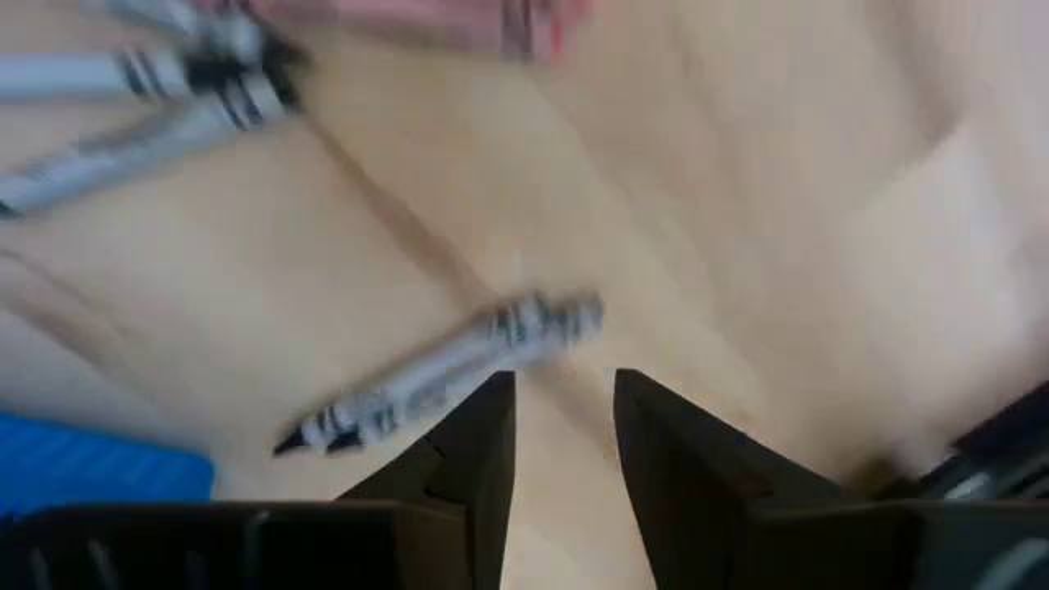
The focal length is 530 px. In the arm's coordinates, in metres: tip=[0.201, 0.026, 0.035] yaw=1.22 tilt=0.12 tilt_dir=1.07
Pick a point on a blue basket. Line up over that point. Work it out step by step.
Blue basket: pixel (68, 466)
Where the gripper would land: (538, 300)
Gap right in the image: about -0.123 m
Gap up in the image: about -0.030 m
Image right, in the arm's axes = (cos(yaw), sin(yaw)) = (cos(1.22), sin(1.22)) = (0.344, 0.939)
Image up, in the arm's axes = (-sin(yaw), cos(yaw)) = (-0.939, 0.344)
Move = gap right * image right + gap up * image up = -0.123 * (0.344, 0.939) + (-0.030) * (-0.939, 0.344) = (-0.014, -0.126) m
New position = tip + move = (0.201, 0.026) + (-0.014, -0.126) = (0.187, -0.100) m
Distance to move = sqrt((-0.014)^2 + (-0.126)^2) = 0.127 m
Lined up before the move (within 0.02 m)? 0.127 >= 0.02, so no
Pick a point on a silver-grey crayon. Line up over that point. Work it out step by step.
Silver-grey crayon: pixel (253, 100)
Where the gripper would land: (538, 300)
Gap right in the image: about -0.069 m
Gap up in the image: about 0.056 m
Image right, in the arm's axes = (cos(yaw), sin(yaw)) = (cos(1.22), sin(1.22)) = (0.344, 0.939)
Image up, in the arm's axes = (-sin(yaw), cos(yaw)) = (-0.939, 0.344)
Move = gap right * image right + gap up * image up = -0.069 * (0.344, 0.939) + 0.056 * (-0.939, 0.344) = (-0.076, -0.046) m
New position = tip + move = (0.201, 0.026) + (-0.076, -0.046) = (0.125, -0.020) m
Distance to move = sqrt((-0.076)^2 + (-0.046)^2) = 0.089 m
Lined up before the move (within 0.02 m)? 0.089 >= 0.02, so no
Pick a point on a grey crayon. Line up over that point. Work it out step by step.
Grey crayon: pixel (140, 74)
Where the gripper would land: (538, 300)
Gap right in the image: about -0.093 m
Gap up in the image: about 0.061 m
Image right, in the arm's axes = (cos(yaw), sin(yaw)) = (cos(1.22), sin(1.22)) = (0.344, 0.939)
Image up, in the arm's axes = (-sin(yaw), cos(yaw)) = (-0.939, 0.344)
Move = gap right * image right + gap up * image up = -0.093 * (0.344, 0.939) + 0.061 * (-0.939, 0.344) = (-0.089, -0.066) m
New position = tip + move = (0.201, 0.026) + (-0.089, -0.066) = (0.112, -0.040) m
Distance to move = sqrt((-0.089)^2 + (-0.066)^2) = 0.111 m
Lined up before the move (within 0.02 m)? 0.111 >= 0.02, so no
